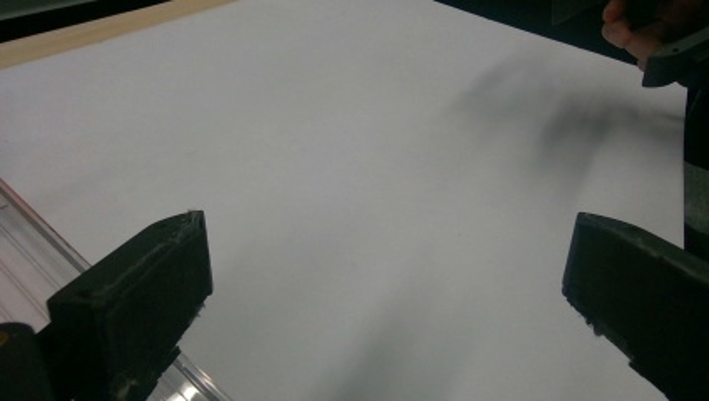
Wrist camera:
distance between the surface at (24, 264) and the surface at (306, 271) - 5.7 inches
the surface at (300, 326) camera range - 7.1 inches
depth reading for the surface at (668, 81) - 8.4 inches
direct distance the surface at (158, 65)–the surface at (300, 326) - 11.0 inches
the surface at (24, 264) z distance from camera - 7.3 inches
camera-to-surface at (141, 169) distance - 9.4 inches
farther item, the surface at (158, 65) vs the surface at (539, 234) - the surface at (158, 65)
